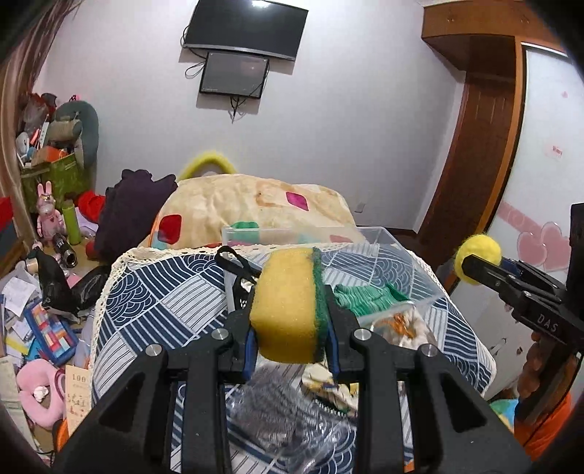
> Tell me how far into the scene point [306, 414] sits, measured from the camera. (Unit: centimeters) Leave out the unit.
14.9
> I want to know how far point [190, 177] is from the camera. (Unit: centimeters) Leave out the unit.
137.3
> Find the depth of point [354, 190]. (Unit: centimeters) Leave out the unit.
182.0
